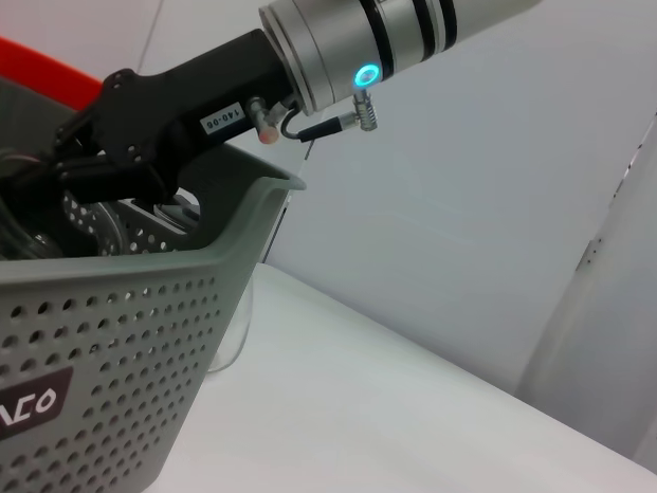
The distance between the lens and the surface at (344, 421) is 0.556 meters.
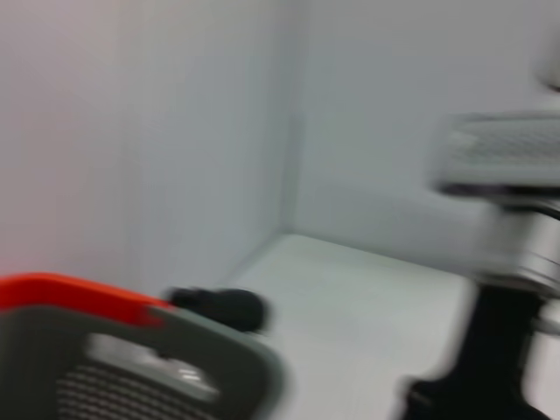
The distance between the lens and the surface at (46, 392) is 0.430 meters.
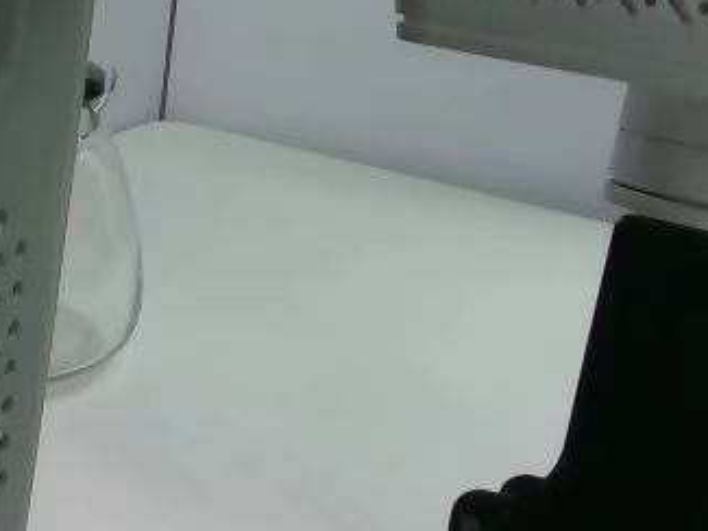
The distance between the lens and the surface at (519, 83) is 0.875 meters.
